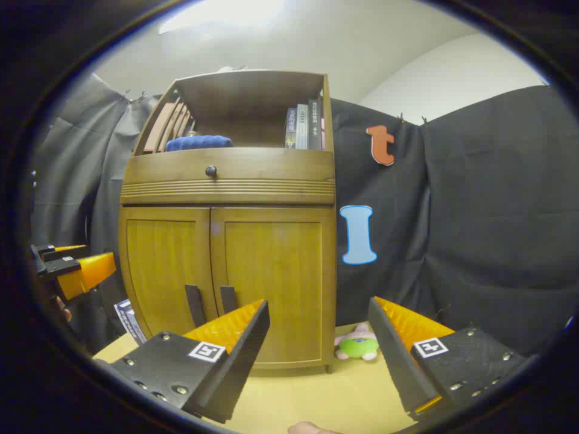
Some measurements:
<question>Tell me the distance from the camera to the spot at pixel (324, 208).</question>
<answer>Looks like 448 millimetres.</answer>
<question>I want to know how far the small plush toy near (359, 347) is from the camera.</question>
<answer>Approximately 523 millimetres.</answer>
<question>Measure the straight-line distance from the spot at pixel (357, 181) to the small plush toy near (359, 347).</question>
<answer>Best guess: 978 millimetres.</answer>
